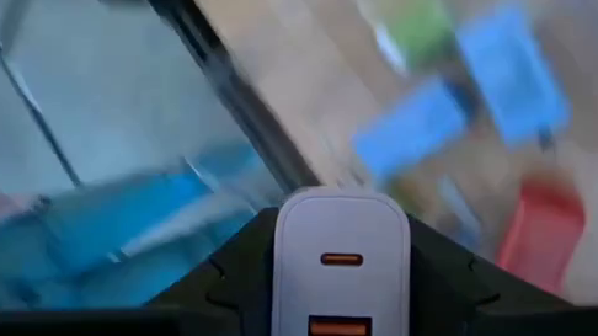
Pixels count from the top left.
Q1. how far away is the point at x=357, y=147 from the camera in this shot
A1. about 21.2 cm

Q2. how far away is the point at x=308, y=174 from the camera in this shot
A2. about 29.2 cm

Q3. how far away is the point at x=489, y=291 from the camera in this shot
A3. about 6.3 cm

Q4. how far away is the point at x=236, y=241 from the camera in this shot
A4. about 8.3 cm

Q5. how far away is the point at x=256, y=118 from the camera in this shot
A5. about 30.3 cm

